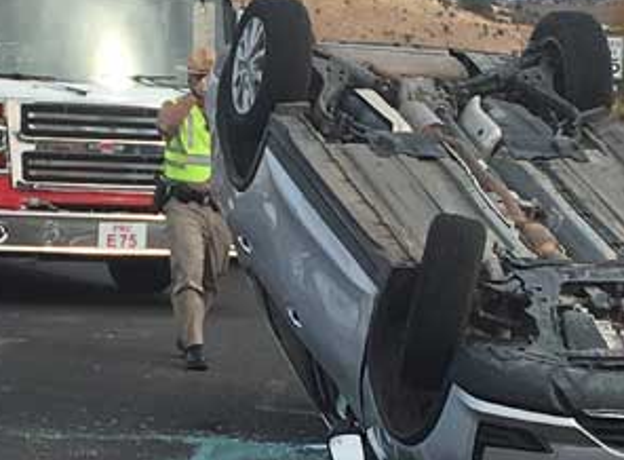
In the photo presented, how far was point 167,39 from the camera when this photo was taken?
14.8m

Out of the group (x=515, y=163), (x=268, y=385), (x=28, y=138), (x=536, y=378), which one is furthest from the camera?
(x=28, y=138)

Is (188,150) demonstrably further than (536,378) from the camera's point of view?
Yes

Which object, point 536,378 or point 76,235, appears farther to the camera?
point 76,235

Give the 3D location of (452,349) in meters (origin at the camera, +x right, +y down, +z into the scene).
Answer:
(0.49, 0.42, 6.96)

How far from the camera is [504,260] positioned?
25.2 ft

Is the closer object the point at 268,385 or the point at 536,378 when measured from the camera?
the point at 536,378

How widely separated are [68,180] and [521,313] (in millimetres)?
7316

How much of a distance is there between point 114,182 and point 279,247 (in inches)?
240

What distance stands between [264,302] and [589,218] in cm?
147

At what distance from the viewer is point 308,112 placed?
28.2 ft

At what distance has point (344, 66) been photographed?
9.09 m

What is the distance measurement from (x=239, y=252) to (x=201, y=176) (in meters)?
2.61

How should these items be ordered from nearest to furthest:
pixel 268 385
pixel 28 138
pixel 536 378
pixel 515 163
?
1. pixel 536 378
2. pixel 515 163
3. pixel 268 385
4. pixel 28 138

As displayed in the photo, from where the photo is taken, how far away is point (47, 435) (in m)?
8.85

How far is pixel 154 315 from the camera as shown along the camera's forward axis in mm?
14310

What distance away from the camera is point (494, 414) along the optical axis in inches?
266

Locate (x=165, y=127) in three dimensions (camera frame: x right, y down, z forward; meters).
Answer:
(-0.84, -0.58, 11.24)

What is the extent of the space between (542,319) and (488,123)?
200 centimetres

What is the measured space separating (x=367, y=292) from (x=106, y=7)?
7.60 meters

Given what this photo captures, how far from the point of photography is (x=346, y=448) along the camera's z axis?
7.53m

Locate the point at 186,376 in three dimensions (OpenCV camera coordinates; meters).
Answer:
(-0.70, 0.82, 10.96)

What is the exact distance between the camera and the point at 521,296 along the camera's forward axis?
7.26m
